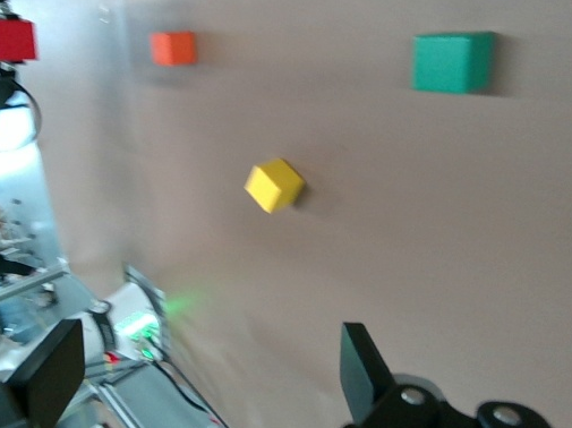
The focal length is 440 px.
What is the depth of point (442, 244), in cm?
48.3
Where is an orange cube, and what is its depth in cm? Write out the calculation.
Pixel: (173, 49)
Opposite edges: (152, 50), (195, 48)
Apparent span = √((195 − 152)² + (50 − 48)²) = 43 px
Actual span ≈ 7.1 cm
Depth = focal length × actual span ÷ apparent span = 440 × 7.1 ÷ 43 = 72.7 cm
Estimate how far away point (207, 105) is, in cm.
73.2
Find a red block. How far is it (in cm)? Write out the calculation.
Pixel: (10, 37)
Opposite edges: (9, 19), (13, 62)
Apparent span = √((13 − 9)² + (62 − 19)²) = 43 px
Actual span ≈ 5.6 cm
Depth = focal length × actual span ÷ apparent span = 440 × 5.6 ÷ 43 = 57.3 cm
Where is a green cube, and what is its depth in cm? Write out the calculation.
Pixel: (453, 62)
Opposite edges: (415, 62), (491, 62)
Apparent span = 491 − 415 = 76 px
Actual span ≈ 6.7 cm
Depth = focal length × actual span ÷ apparent span = 440 × 6.7 ÷ 76 = 38.8 cm
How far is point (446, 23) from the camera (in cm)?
41.5
